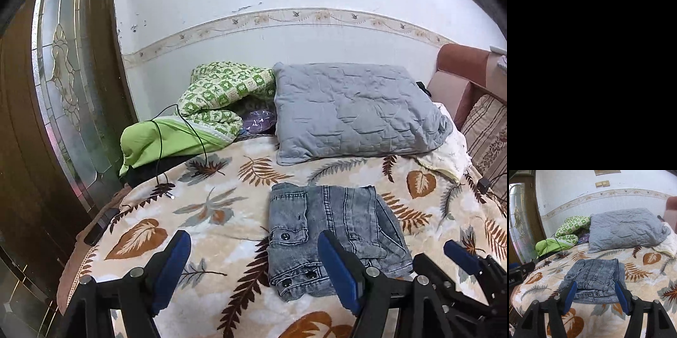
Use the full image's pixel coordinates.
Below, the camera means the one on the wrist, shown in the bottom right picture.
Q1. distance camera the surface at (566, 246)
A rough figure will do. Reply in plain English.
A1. The depth is 0.66 meters.

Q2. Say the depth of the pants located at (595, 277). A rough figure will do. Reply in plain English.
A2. Roughly 0.27 meters from the viewpoint.

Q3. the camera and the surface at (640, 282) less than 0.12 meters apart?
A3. Nope

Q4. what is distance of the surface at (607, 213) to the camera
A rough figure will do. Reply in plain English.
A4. The depth is 0.62 meters.

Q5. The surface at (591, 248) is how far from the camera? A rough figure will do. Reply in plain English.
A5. Around 0.59 meters.

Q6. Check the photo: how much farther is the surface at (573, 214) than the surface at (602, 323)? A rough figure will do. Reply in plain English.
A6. Depth difference is 0.81 meters.

